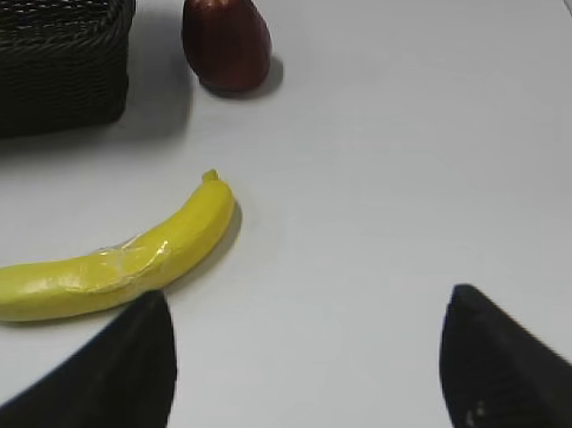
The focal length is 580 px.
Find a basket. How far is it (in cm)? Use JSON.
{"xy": [45, 78], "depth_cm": 43.4}
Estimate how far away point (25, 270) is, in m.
0.38
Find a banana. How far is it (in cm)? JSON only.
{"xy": [102, 267], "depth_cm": 37.4}
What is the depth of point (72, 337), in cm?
38.3
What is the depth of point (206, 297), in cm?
39.4
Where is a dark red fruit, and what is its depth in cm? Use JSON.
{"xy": [225, 37], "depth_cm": 48.1}
